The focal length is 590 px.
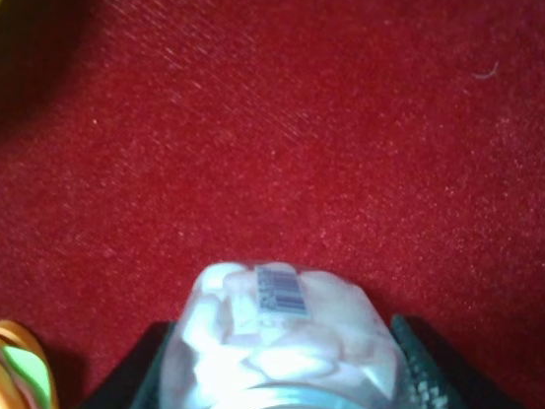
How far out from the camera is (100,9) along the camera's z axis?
6.23 inches

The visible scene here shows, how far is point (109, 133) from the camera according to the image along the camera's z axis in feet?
0.54

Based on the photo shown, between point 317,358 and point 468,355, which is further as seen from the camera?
point 468,355

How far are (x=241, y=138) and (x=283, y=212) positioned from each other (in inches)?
0.94

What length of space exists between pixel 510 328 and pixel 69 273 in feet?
0.42

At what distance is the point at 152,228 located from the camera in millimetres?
168

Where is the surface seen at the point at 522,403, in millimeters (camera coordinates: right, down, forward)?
(75, 60, 181)

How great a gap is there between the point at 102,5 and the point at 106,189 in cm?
4.9

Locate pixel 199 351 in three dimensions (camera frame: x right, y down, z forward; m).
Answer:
(-0.012, 0.024, 0.096)

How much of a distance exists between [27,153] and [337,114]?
0.282ft

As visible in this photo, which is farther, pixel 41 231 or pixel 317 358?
pixel 41 231

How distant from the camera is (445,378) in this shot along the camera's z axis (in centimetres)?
9.3

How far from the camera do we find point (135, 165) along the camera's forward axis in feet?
0.54

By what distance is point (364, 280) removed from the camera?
0.567 ft

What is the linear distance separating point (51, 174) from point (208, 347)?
0.296ft

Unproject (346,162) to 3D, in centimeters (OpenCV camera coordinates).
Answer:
(2.1, -1.2, 16.7)

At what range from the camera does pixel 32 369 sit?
15.3 centimetres

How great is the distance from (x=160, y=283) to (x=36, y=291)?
35 mm

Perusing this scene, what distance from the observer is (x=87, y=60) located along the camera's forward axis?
0.16 metres

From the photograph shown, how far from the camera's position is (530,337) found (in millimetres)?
178
